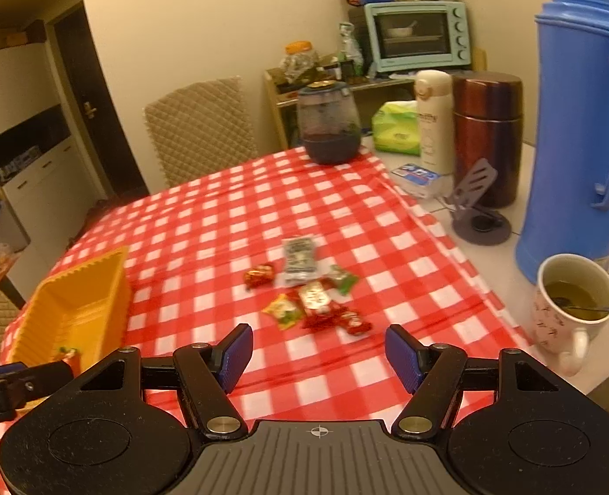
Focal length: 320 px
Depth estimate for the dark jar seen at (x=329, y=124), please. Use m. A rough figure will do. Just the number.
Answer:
0.62
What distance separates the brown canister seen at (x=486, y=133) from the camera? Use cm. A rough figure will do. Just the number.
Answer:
39
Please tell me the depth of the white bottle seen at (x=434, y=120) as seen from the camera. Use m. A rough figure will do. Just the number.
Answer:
0.49
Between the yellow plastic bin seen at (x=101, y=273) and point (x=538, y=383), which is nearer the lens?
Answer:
point (x=538, y=383)
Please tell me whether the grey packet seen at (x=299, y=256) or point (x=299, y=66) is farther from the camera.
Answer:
point (x=299, y=66)
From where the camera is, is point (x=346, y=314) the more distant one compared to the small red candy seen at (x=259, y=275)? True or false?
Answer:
False.
